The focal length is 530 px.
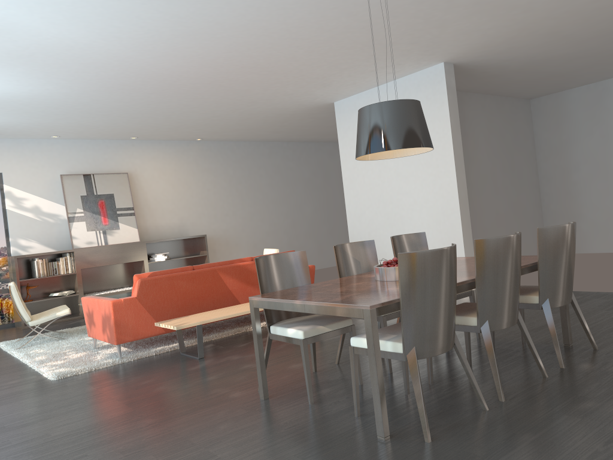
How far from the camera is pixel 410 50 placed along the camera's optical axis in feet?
21.5

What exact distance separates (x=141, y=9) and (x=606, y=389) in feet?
14.7

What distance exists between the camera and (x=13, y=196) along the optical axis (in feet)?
29.5

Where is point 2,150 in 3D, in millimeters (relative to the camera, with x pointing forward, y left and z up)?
(8924, 5107, 1256)

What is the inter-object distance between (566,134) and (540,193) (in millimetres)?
1249

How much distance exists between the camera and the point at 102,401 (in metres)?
4.03

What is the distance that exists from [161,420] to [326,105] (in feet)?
22.1

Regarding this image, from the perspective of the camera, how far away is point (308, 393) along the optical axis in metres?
3.45

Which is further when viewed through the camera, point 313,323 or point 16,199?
point 16,199

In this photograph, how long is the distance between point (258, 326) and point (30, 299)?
6.72 metres

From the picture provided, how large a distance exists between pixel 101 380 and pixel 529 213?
28.2 feet

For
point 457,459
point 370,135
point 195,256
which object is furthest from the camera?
point 195,256

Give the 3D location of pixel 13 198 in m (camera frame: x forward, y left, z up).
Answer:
(8.98, 4.96, 0.45)

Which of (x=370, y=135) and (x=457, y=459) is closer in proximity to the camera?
(x=457, y=459)

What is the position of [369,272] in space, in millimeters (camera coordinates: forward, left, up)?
(4413, -525, -389)

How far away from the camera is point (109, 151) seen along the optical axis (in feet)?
33.0

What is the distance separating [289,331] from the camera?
3.59 m

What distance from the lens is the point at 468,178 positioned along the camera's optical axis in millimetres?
9218

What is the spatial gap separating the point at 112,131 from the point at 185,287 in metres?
4.85

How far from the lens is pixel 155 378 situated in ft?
14.9

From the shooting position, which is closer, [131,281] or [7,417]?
[7,417]

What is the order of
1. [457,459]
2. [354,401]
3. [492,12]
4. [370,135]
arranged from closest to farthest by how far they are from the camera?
[457,459], [354,401], [370,135], [492,12]

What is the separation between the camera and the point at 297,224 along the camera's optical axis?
502 inches
